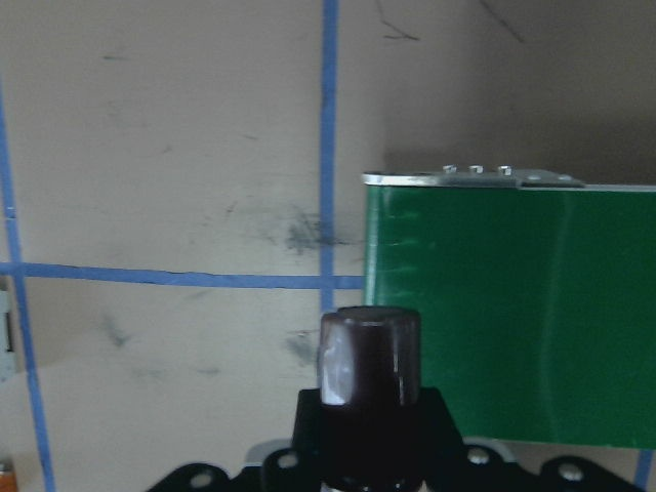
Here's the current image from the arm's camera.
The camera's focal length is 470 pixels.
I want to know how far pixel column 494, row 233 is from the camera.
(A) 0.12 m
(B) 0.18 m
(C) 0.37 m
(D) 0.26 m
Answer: (D)
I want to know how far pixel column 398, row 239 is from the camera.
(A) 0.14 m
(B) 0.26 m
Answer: (B)
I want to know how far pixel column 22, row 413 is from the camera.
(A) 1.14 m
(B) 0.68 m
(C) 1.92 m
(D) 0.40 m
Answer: (D)
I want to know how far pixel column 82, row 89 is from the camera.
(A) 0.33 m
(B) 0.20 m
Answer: (A)
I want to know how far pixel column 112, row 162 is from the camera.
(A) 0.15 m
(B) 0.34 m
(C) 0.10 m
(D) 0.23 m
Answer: (B)
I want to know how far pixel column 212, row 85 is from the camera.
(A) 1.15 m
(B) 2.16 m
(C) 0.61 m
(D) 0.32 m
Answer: (D)
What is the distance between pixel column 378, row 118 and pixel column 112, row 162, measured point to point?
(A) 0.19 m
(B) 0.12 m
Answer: (A)
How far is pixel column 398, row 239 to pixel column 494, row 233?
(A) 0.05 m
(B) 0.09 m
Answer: (A)
